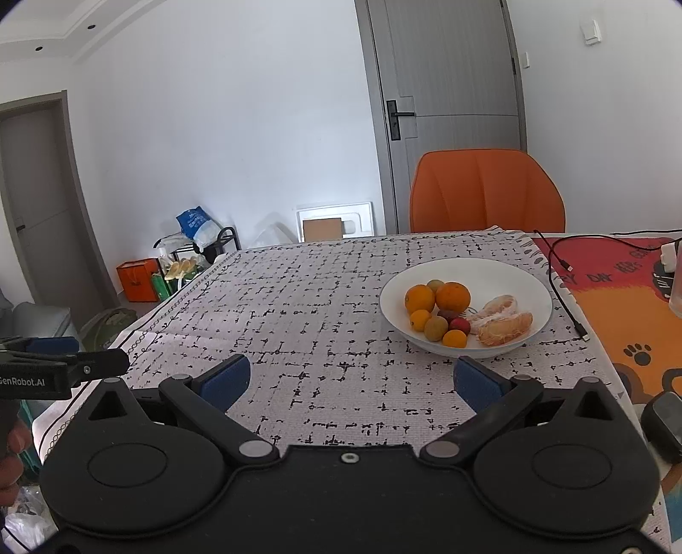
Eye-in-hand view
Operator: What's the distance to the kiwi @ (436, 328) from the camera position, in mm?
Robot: 329
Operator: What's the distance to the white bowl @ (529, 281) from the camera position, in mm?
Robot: 362
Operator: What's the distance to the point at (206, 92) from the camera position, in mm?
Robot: 1679
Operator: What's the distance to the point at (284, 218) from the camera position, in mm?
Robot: 2016
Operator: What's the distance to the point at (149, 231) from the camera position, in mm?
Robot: 2208
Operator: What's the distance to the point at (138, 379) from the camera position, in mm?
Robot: 333
